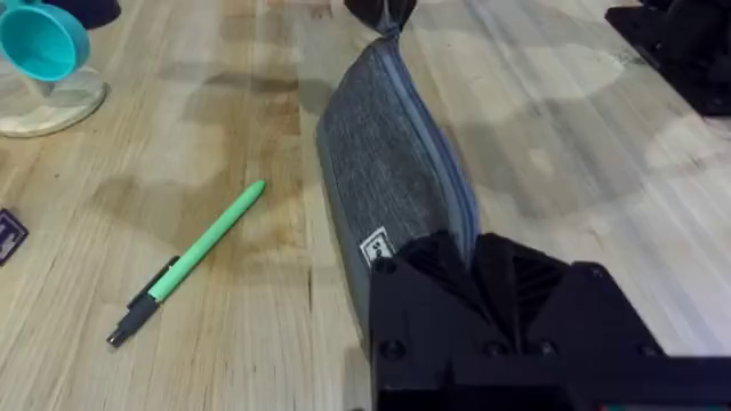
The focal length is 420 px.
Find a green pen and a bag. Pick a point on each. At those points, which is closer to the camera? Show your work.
Green pen: at (143, 306), depth ~ 25.4 cm
Bag: at (369, 138), depth ~ 22.8 cm
Depths: 22.8 < 25.4
Closer: bag
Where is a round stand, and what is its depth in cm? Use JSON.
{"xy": [41, 107], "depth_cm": 36.5}
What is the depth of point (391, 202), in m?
0.212
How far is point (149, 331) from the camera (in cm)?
25.2
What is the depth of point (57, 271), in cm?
27.6
